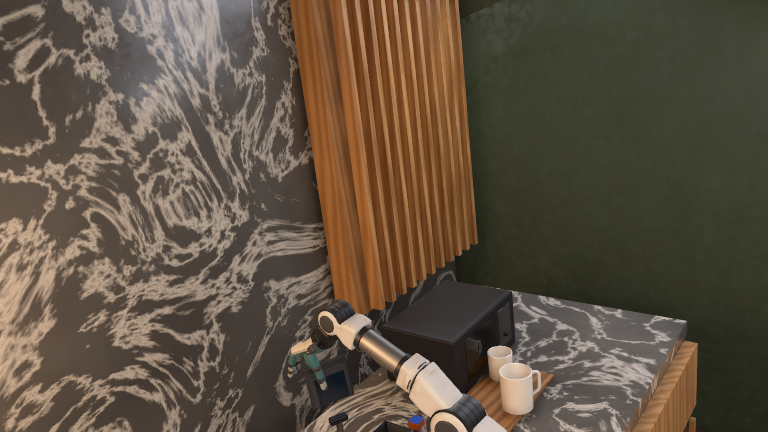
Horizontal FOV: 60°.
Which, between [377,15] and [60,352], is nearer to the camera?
[60,352]

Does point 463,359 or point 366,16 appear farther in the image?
point 366,16

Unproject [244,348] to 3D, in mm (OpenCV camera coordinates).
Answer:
(-543, 516, 2607)

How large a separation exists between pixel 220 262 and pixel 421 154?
1076 mm

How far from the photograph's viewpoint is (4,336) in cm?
188.0

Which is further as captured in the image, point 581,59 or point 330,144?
point 581,59

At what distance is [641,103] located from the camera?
2947 mm

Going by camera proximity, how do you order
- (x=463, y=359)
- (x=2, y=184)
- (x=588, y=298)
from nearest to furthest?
(x=2, y=184) < (x=463, y=359) < (x=588, y=298)

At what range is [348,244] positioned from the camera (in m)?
2.84

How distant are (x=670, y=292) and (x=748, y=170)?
67.8 centimetres

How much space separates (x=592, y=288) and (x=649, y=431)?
1338 mm

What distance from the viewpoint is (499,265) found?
12.025 feet

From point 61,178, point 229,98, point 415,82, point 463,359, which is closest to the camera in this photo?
point 61,178

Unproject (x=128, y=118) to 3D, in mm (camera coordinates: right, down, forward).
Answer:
(-810, -309, 2123)

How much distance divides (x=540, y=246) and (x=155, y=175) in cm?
203.1

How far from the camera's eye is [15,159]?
1.86 metres

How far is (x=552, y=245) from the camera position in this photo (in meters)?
3.43

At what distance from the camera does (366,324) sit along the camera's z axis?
62.08 inches

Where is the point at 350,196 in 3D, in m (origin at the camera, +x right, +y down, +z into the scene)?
(-0.141, -0.082, 2.820)

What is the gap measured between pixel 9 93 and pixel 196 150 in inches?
25.14

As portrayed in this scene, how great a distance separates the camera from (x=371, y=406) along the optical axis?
2.29 m

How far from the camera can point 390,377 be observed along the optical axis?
2.43 m

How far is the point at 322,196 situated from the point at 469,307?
2.655ft
